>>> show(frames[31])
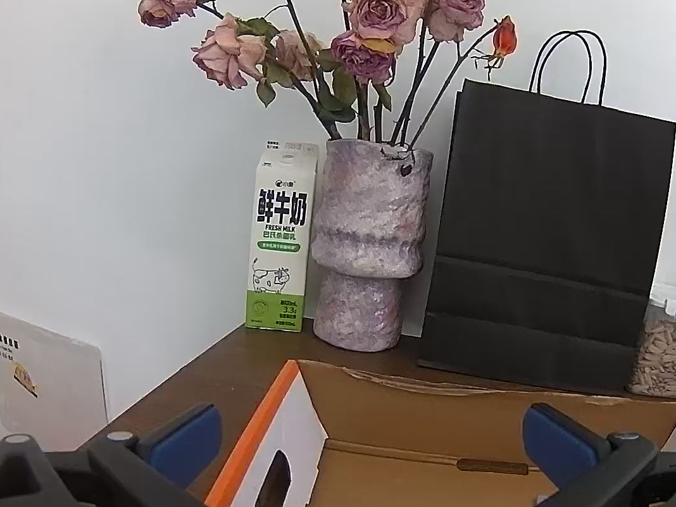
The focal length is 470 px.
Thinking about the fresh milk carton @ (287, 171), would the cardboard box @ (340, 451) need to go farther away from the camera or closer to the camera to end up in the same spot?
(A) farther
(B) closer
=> A
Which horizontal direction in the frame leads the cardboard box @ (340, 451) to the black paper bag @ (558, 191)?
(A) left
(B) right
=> B
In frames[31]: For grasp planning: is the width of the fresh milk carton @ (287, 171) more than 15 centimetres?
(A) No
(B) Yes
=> A
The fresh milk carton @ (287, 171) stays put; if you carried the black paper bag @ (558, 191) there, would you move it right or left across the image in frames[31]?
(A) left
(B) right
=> A
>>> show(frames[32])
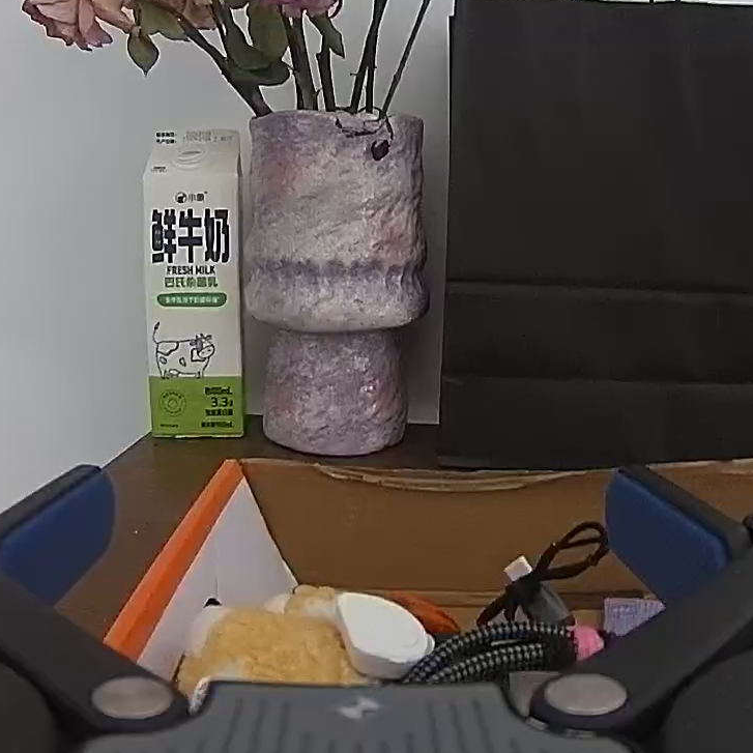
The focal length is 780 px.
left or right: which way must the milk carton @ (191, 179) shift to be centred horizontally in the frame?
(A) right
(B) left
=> A
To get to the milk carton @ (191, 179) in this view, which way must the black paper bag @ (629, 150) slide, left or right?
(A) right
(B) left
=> B
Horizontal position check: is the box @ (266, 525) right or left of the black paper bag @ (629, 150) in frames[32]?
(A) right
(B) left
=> B
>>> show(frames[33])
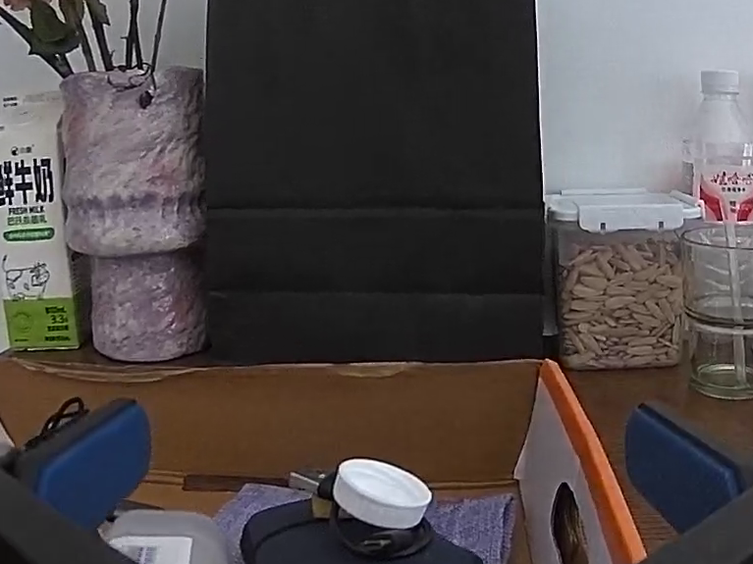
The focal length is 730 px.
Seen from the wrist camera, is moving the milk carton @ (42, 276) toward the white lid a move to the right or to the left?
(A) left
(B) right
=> B
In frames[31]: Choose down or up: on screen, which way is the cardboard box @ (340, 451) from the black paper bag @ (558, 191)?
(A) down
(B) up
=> A
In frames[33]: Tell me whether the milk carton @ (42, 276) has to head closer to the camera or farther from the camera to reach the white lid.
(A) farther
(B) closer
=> B
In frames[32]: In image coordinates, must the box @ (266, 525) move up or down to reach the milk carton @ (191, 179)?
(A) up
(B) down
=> A
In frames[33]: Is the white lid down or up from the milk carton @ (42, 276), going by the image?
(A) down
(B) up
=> A
